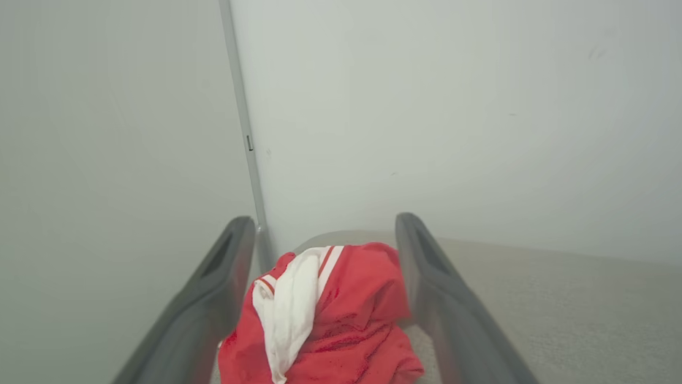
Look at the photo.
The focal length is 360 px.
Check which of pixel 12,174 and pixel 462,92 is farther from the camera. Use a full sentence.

Out of pixel 12,174 and pixel 462,92, the one further from the camera is pixel 462,92.

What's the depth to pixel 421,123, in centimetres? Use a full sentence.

Seen from the camera, pixel 421,123 lies at a depth of 67.1 centimetres.

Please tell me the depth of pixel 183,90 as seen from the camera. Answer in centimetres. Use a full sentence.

The estimated depth of pixel 183,90 from the camera is 65.4 centimetres.

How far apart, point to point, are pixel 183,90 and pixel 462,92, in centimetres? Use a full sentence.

The distance of pixel 183,90 from pixel 462,92 is about 49.9 centimetres.

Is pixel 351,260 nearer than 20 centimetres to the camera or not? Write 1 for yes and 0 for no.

0

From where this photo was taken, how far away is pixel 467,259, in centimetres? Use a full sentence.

The camera's distance to pixel 467,259 comes out to 46.2 centimetres.

